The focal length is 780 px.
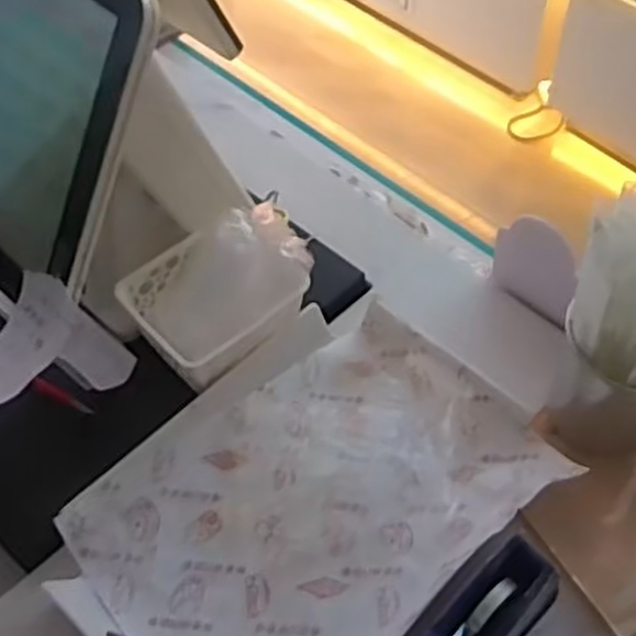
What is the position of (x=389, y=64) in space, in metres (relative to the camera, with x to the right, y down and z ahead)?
(0.231, -0.804, 2.498)

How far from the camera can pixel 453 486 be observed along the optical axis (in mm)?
682

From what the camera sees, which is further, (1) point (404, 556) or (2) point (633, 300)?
(1) point (404, 556)

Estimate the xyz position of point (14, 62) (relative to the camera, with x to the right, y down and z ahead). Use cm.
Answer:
(-20.1, -17.1, 55.7)

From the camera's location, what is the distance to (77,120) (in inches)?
20.43

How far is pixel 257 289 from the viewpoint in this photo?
2.280ft

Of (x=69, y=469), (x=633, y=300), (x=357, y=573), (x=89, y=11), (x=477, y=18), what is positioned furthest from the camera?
(x=477, y=18)

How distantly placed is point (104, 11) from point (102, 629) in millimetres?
444

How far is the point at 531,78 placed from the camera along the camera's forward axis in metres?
2.298

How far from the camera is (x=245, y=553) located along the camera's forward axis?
672 millimetres

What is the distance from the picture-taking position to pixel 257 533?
0.680 metres

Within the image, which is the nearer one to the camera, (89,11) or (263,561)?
(89,11)

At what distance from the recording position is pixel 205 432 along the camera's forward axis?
0.727 m

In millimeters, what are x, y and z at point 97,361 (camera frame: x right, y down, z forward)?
(-206, 42, 768)

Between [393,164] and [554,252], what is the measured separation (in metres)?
1.702

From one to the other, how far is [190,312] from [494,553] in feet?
1.114

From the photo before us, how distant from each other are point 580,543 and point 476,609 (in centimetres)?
16.0

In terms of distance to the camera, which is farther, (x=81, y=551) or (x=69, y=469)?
(x=69, y=469)

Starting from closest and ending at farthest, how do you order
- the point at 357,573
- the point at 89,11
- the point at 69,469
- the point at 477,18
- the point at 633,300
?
the point at 89,11 < the point at 633,300 < the point at 357,573 < the point at 69,469 < the point at 477,18

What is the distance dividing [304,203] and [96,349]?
317 mm

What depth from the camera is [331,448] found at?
2.345 feet

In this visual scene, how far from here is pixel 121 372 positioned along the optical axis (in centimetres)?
77.4

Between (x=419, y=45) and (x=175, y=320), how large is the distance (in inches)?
79.66
